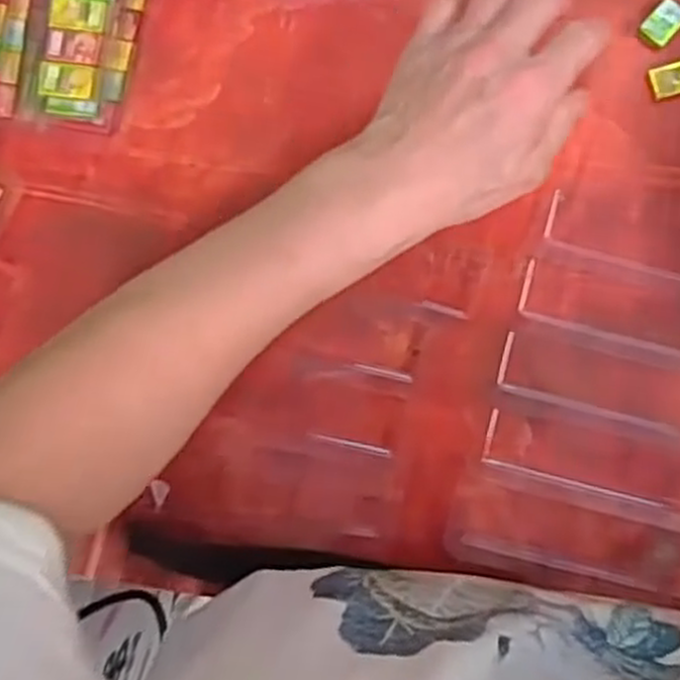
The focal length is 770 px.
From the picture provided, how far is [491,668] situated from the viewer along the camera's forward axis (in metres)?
0.308

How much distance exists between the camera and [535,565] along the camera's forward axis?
16.26 inches

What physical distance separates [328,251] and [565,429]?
0.170m

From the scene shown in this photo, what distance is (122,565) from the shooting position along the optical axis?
1.452 feet

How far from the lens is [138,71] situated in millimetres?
424

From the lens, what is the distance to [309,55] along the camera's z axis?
41.2 centimetres

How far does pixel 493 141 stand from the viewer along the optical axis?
309 mm

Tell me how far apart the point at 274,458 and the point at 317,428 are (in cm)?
2.6

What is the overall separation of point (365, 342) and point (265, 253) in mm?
112

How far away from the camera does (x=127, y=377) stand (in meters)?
0.323

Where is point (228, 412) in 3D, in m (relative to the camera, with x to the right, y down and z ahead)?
(-0.054, 0.033, 0.435)

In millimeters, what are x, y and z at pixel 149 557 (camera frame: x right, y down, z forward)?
(-89, 101, 438)

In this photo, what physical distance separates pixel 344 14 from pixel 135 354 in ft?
0.693

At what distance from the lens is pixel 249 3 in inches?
16.29

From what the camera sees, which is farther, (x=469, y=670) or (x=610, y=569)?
(x=610, y=569)

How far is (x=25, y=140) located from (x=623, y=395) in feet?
1.123

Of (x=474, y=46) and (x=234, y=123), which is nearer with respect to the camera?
(x=474, y=46)

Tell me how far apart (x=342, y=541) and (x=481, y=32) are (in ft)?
0.858

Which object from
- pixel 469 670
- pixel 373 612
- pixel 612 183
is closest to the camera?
pixel 469 670

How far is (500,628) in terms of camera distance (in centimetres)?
32.7

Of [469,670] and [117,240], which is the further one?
[117,240]

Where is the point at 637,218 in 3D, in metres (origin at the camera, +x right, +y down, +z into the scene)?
(0.160, -0.064, 0.394)

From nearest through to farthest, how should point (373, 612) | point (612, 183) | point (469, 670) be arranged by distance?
1. point (469, 670)
2. point (373, 612)
3. point (612, 183)
